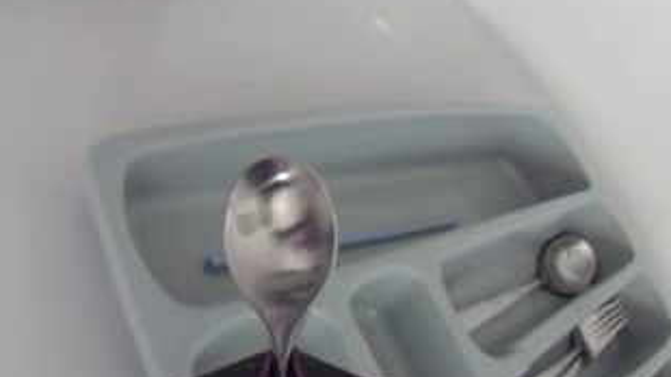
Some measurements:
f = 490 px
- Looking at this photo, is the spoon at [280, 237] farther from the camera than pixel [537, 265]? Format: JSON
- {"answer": false}
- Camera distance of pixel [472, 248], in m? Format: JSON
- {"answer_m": 0.235}
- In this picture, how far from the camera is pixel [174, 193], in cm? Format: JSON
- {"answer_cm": 21.8}
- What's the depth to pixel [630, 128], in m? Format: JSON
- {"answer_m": 0.541}
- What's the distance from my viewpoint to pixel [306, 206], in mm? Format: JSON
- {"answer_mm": 109}
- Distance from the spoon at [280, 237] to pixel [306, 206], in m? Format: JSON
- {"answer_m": 0.009}
